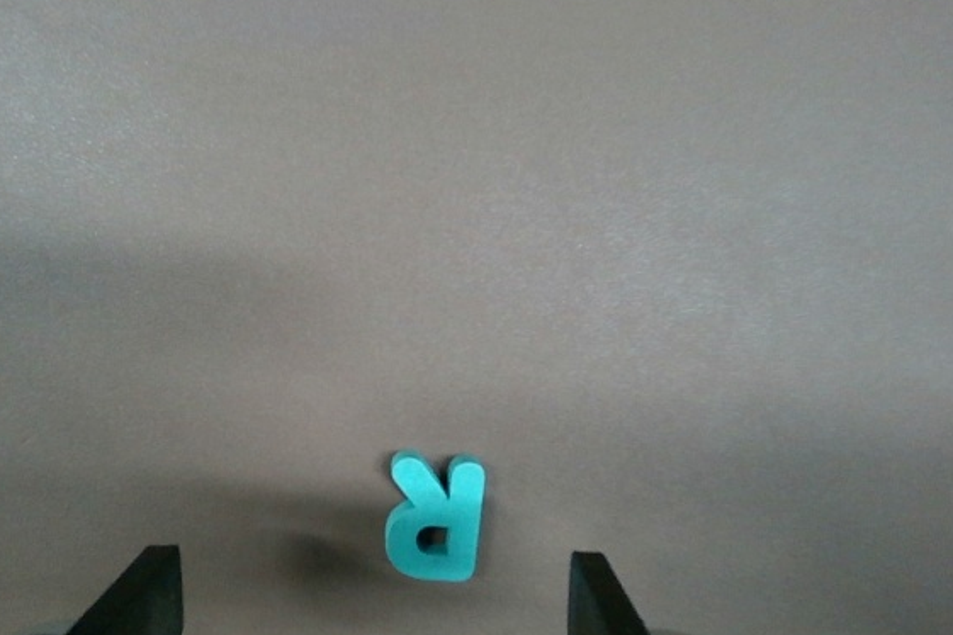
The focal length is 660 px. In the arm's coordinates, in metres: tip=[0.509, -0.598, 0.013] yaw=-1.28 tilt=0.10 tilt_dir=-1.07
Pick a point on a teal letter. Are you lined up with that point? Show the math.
Teal letter: pixel (449, 561)
Where the gripper would land: (374, 552)
Offset right in the image ≈ 0.020 m
Offset up in the image ≈ -0.001 m
Image right, in the arm's axes = (cos(yaw), sin(yaw)) = (cos(-1.28), sin(-1.28)) = (0.287, -0.958)
Image up, in the arm's axes = (-sin(yaw), cos(yaw)) = (0.958, 0.287)
Move = offset right × image right + offset up × image up = 0.020 × (0.287, -0.958) + (-0.001) × (0.958, 0.287) = (0.005, -0.019) m
Goal = tip + move = (0.509, -0.598) + (0.005, -0.019) = (0.514, -0.617) m
Distance to move = √(0.005² + (-0.019)²) = 0.01965 m
Lined up (within 0.02 m)? 0.01965 < 0.02, so yes
